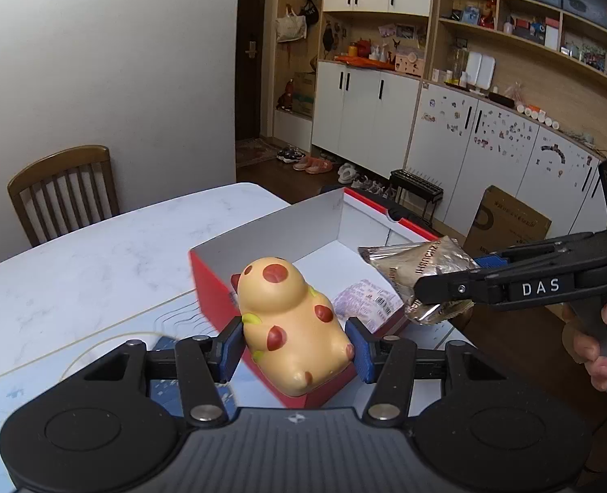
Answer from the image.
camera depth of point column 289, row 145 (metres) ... 2.950
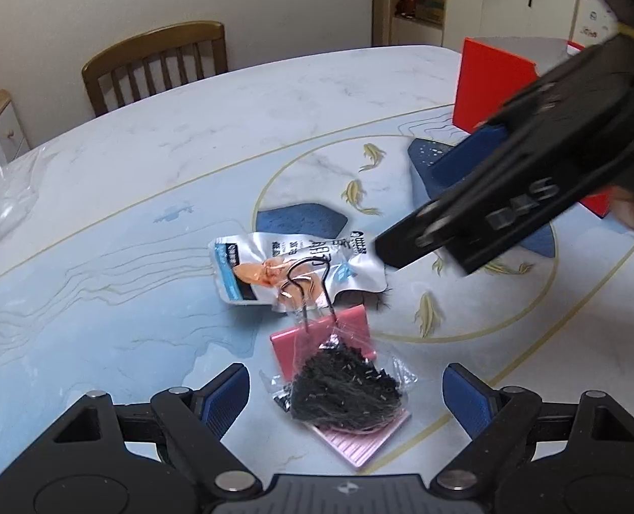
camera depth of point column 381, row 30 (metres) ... 2.809
